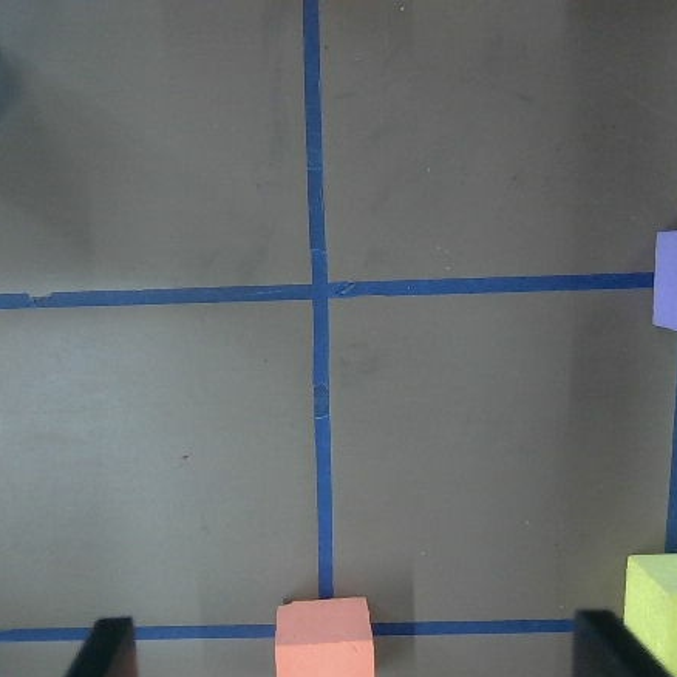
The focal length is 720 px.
<question>Along the tool's pointing axis, how far past the tip is the block seen at (x=326, y=657)? In centimetres, please. Answer in JSON.</question>
<answer>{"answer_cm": 26.8}</answer>
<question>Teleop question: on the wrist feed, do I drive up or down to aim at the block seen at (x=326, y=657)? Answer in JSON.</question>
<answer>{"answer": "down"}</answer>
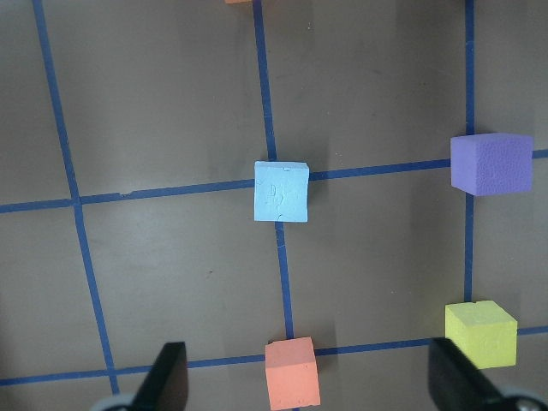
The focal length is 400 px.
<question>Along the tool's pointing axis, how far past the tip is the block seen at (x=480, y=327)? In centimetres, please. Answer in JSON.</question>
<answer>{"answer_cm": 29.5}</answer>
